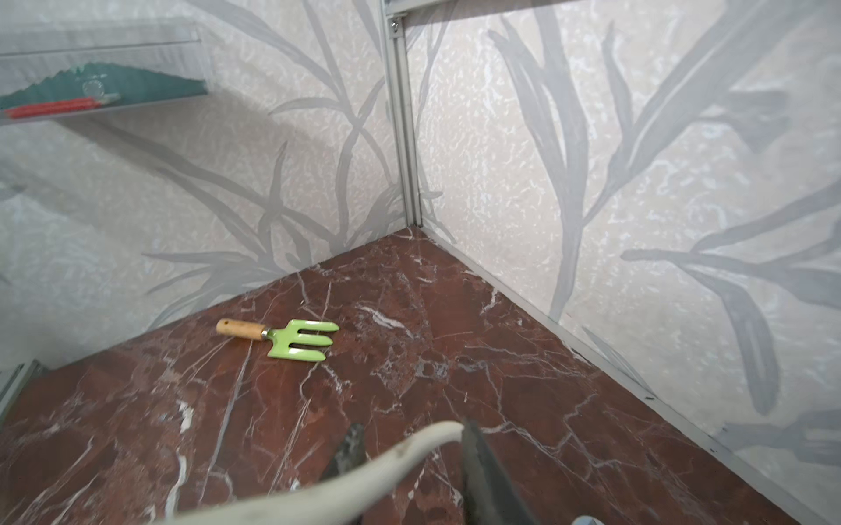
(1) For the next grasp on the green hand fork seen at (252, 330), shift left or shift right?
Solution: Left.
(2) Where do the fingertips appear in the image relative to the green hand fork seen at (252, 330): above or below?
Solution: Below.
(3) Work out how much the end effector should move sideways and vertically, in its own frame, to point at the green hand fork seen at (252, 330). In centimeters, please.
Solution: Left 24.8 cm and down 20.3 cm.
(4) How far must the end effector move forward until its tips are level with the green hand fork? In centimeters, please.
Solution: 30.2 cm.
